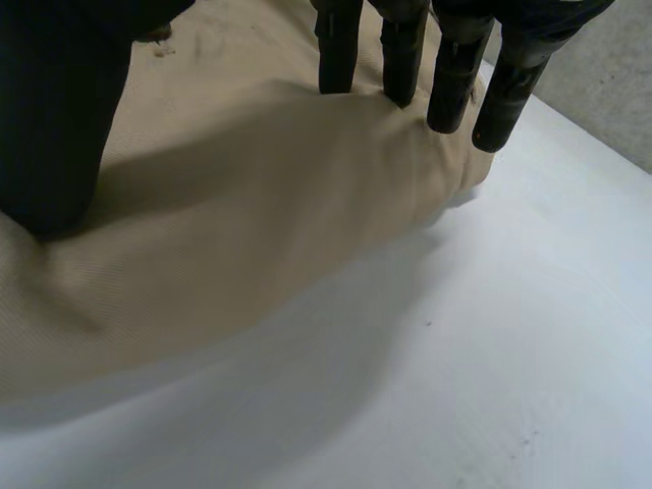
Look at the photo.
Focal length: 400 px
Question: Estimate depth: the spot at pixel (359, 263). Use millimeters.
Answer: Around 308 millimeters.

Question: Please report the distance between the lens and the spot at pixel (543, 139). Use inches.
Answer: It's about 19.3 inches away.

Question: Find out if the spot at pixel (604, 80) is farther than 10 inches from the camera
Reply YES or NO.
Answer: YES

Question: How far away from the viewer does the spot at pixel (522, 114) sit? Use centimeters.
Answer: It's roughly 51.7 centimeters from the lens.

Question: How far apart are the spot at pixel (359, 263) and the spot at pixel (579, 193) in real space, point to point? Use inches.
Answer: Roughly 11.6 inches.

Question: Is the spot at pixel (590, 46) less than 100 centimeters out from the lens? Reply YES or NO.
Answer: YES

